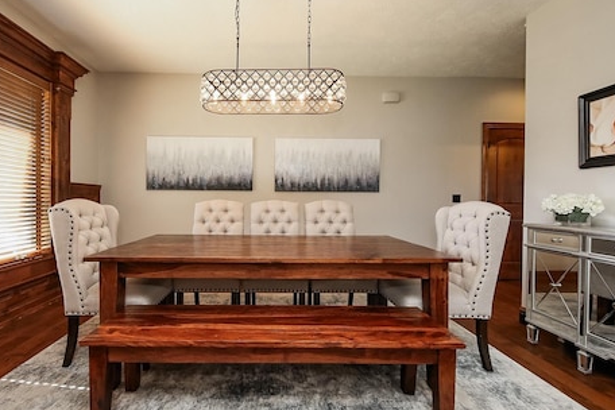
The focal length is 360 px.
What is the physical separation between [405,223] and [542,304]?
217 centimetres

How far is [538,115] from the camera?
3299mm

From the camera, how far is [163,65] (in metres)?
4.17

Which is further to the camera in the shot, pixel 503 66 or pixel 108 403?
pixel 503 66

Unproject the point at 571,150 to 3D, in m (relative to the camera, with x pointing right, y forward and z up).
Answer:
(2.00, 3.00, 0.42)

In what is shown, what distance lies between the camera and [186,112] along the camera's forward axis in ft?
14.7

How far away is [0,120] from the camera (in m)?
2.71

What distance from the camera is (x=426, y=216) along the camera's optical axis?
16.0ft

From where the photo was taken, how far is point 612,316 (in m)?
2.26

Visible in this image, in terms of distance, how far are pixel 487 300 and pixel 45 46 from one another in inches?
166

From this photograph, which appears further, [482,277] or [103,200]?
[103,200]

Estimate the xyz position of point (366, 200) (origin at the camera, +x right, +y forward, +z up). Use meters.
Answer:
(0.73, 4.76, 0.06)

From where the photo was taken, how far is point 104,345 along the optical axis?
1.42 m

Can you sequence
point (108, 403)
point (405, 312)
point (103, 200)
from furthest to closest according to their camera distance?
1. point (103, 200)
2. point (405, 312)
3. point (108, 403)

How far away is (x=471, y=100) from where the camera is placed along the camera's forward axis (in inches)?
194

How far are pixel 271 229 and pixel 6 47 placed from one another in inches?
105

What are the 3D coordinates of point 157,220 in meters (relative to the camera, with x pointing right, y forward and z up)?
(-1.97, 4.46, -0.20)

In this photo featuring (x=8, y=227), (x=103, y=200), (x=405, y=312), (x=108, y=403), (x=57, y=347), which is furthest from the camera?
(x=103, y=200)

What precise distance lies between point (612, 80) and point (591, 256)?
49.1 inches

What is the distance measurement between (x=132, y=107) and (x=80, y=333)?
9.61ft

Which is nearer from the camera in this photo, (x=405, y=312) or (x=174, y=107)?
(x=405, y=312)

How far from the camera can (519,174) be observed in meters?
5.03

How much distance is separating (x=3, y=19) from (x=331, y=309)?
3.28m
